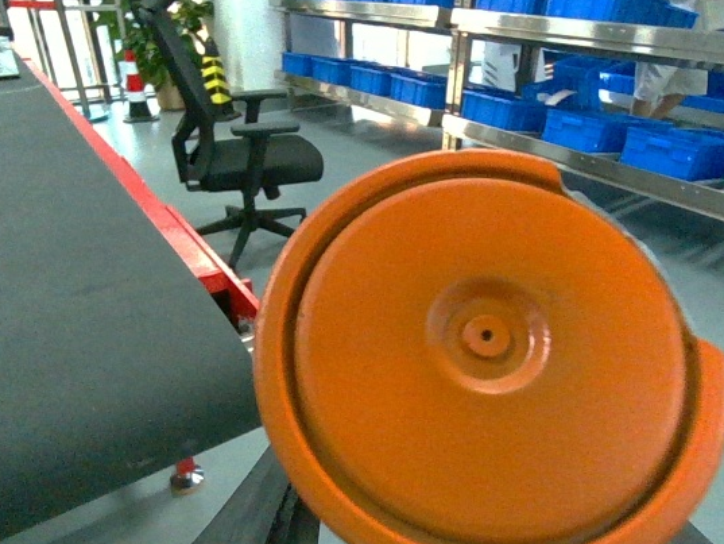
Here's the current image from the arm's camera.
### Out of the spot at pixel column 450, row 227 and the spot at pixel column 26, row 274, which one is the farther away?
spot at pixel column 26, row 274

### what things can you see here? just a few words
round orange object, conveyor belt, office chair, shelves, blue bins, plant

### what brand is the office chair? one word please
unknown

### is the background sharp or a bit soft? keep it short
a bit soft and grainy

